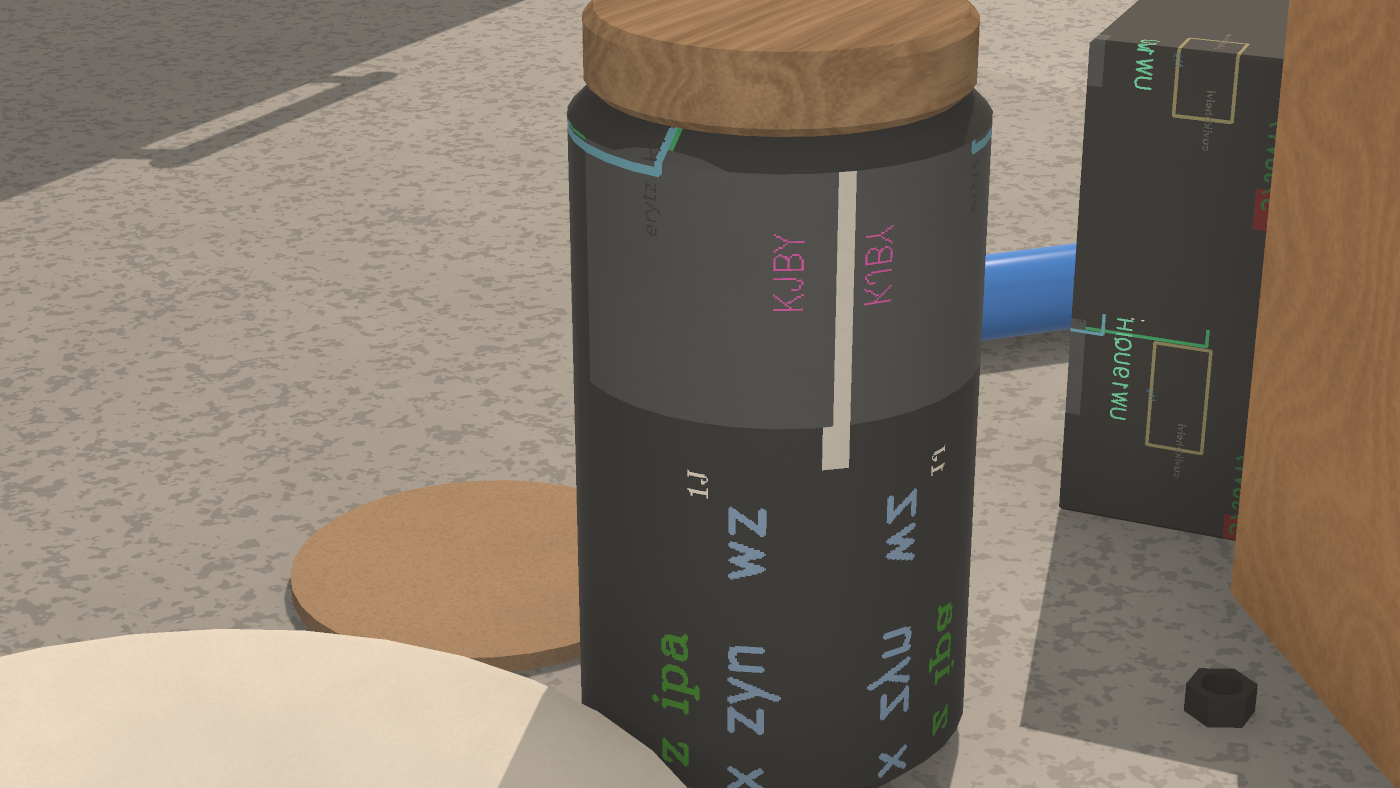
Taking depth into account, the point at column 976, row 71 and the point at column 1295, row 185 are 9.8 centimeters apart.
The distance from the camera to the point at column 976, row 71 comes out to 42.2 centimeters.
The range from the camera to the nut at column 1220, row 697 is 48.0 centimeters.
